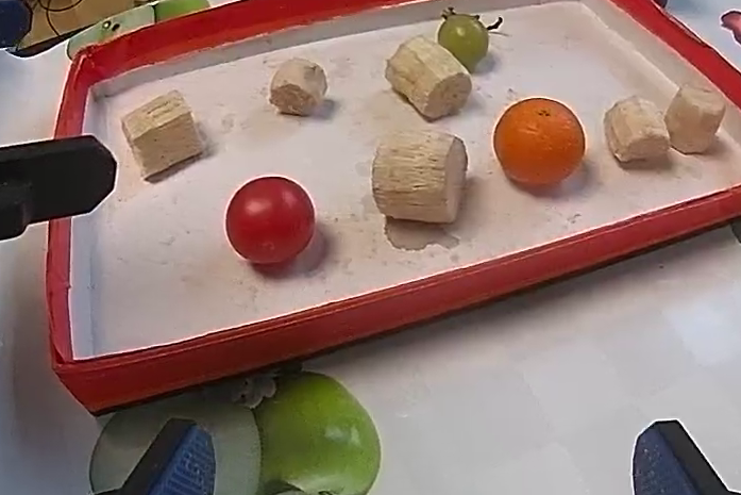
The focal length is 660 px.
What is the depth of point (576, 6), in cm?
37.2
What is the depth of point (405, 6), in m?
0.349
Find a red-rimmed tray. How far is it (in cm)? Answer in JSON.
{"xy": [425, 309], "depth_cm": 20.7}
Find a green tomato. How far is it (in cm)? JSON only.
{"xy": [465, 39], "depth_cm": 30.8}
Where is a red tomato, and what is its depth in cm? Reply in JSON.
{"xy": [271, 220], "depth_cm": 21.9}
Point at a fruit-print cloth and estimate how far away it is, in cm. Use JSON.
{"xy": [510, 479], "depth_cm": 18.4}
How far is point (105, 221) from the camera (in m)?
0.254
